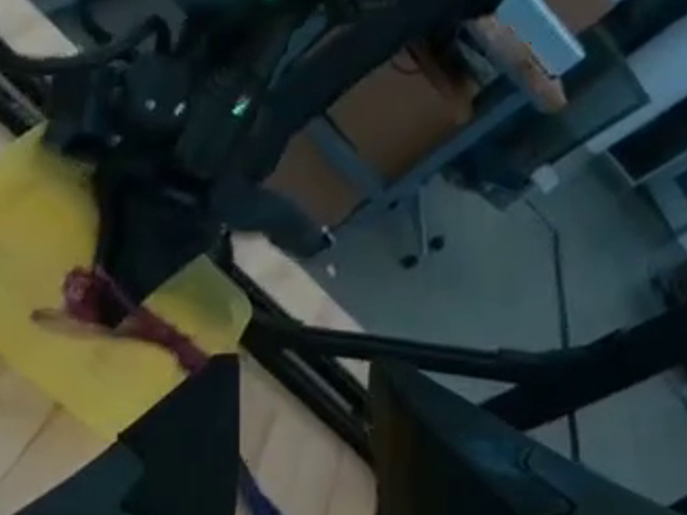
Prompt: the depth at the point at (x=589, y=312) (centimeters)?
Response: 468.7 centimeters

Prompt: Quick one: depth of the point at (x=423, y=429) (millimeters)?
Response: 83 millimeters

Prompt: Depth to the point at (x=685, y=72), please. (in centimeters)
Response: 544.3 centimeters

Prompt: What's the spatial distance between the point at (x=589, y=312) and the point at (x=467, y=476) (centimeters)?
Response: 488.7 centimeters

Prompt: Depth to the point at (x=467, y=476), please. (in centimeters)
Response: 7.2 centimeters

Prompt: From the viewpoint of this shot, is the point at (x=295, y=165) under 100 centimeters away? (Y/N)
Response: N

